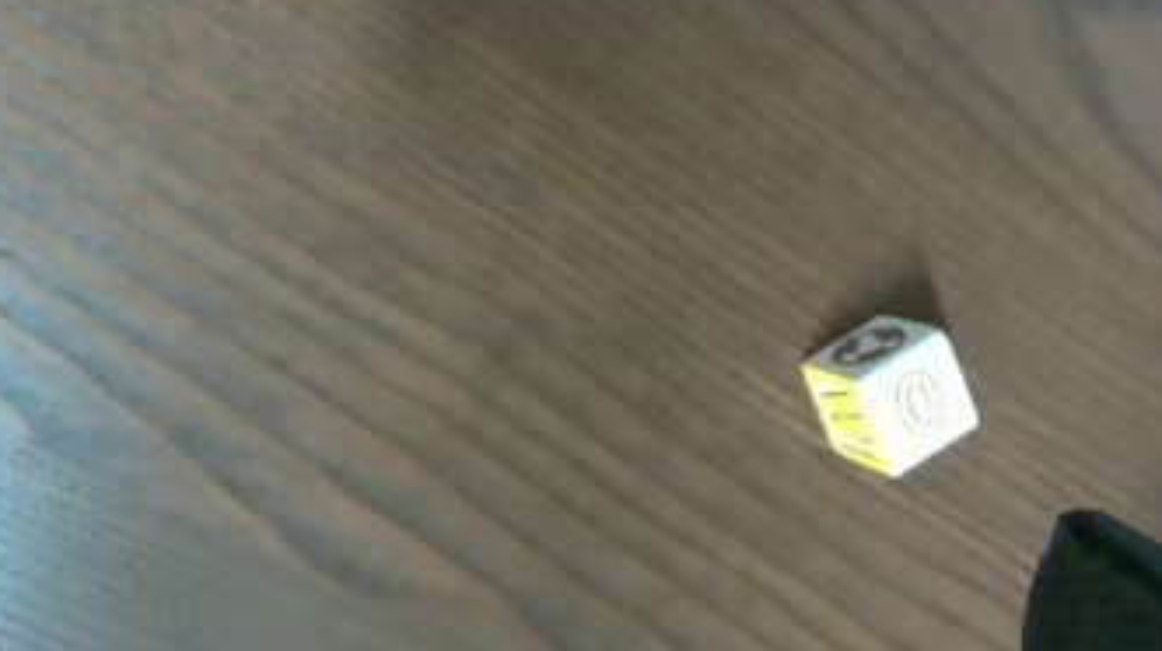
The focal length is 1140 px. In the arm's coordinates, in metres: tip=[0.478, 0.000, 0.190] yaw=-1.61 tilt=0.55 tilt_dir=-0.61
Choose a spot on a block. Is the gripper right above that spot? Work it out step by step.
Block: pixel (883, 376)
Going straight down, the gripper lands at: (238, 299)
Error right in the picture ≈ 0.166 m
Error up in the picture ≈ -0.023 m
Picture right, in the arm's axes = (cos(yaw), sin(yaw)) = (cos(-1.61), sin(-1.61)) = (-0.039, -0.999)
Picture up, in the arm's axes = (-sin(yaw), cos(yaw)) = (0.999, -0.039)
Move = error right · picture right + error up · picture up = 0.166 · (-0.039, -0.999) + (-0.023) · (0.999, -0.039) = (-0.029, -0.165) m
New position = tip + move = (0.478, 0.000) + (-0.029, -0.165) = (0.449, -0.165) m
Length of the move = √((-0.029)² + (-0.165)²) = 0.168 m
Lined up (within 0.02 m)? 0.168 ≥ 0.02, so no
